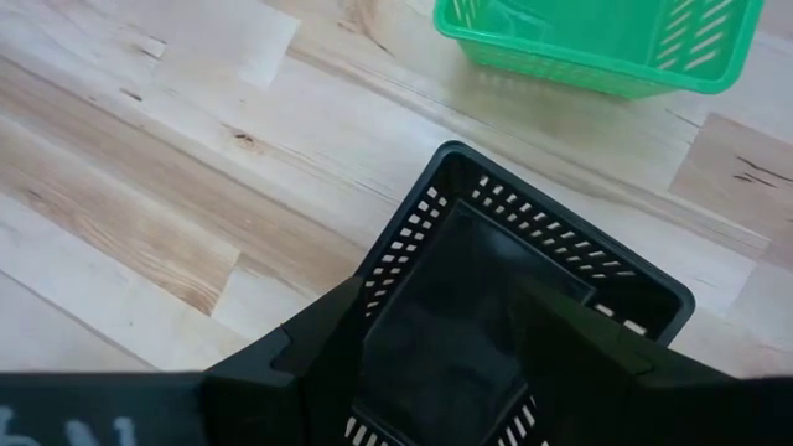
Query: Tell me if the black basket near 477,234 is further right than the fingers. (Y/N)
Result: Y.
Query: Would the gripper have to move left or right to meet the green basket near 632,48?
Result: Right.
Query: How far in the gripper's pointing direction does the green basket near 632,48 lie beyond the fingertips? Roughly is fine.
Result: 12 cm.
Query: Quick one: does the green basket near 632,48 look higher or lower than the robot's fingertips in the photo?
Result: Higher.
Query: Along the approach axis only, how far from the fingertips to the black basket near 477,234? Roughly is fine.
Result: 10 cm.
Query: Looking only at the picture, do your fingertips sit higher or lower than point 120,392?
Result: Higher.
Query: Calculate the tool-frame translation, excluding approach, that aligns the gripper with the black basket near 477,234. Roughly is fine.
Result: 3 cm right, 2 cm down.
